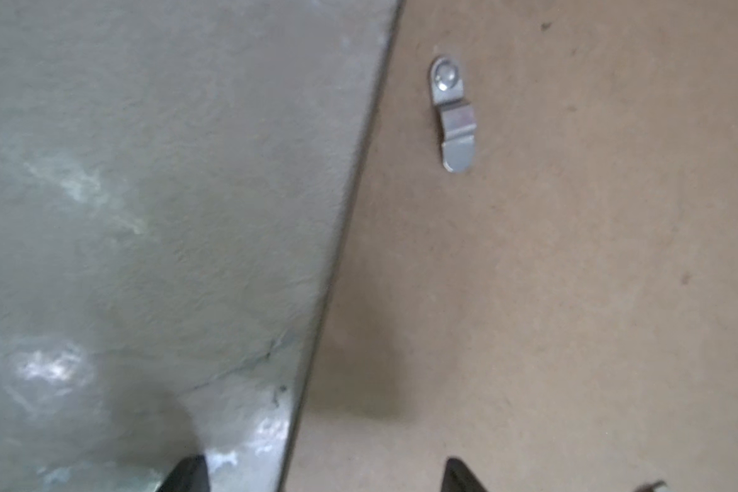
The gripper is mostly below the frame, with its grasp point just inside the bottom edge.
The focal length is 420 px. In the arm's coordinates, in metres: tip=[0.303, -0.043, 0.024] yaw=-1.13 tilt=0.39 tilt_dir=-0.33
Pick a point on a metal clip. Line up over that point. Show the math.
Metal clip: pixel (456, 116)
Where the gripper would land: (304, 448)
Offset right in the picture ≈ 0.034 m
Offset up in the picture ≈ 0.076 m
Picture right, in the arm's axes = (cos(yaw), sin(yaw)) = (cos(-1.13), sin(-1.13)) = (0.427, -0.904)
Picture up, in the arm's axes = (-sin(yaw), cos(yaw)) = (0.904, 0.427)
Move = offset right × picture right + offset up × picture up = 0.034 × (0.427, -0.904) + 0.076 × (0.904, 0.427) = (0.083, 0.002) m
Goal = tip + move = (0.303, -0.043) + (0.083, 0.002) = (0.386, -0.041) m
Length of the move = √(0.083² + 0.002²) = 0.083 m
Lined up already (within 0.02 m)? 0.083 ≥ 0.02, so no
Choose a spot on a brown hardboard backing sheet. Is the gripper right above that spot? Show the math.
Brown hardboard backing sheet: pixel (662, 299)
Where the gripper would land: (304, 448)
Offset right in the picture ≈ 0.107 m
Offset up in the picture ≈ 0.028 m
Picture right, in the arm's axes = (cos(yaw), sin(yaw)) = (cos(-1.13), sin(-1.13)) = (0.427, -0.904)
Picture up, in the arm's axes = (-sin(yaw), cos(yaw)) = (0.904, 0.427)
Move = offset right × picture right + offset up × picture up = 0.107 × (0.427, -0.904) + 0.028 × (0.904, 0.427) = (0.071, -0.085) m
Goal = tip + move = (0.303, -0.043) + (0.071, -0.085) = (0.374, -0.128) m
Length of the move = √(0.071² + (-0.085)²) = 0.111 m
Lined up (within 0.02 m)? 0.111 ≥ 0.02, so no
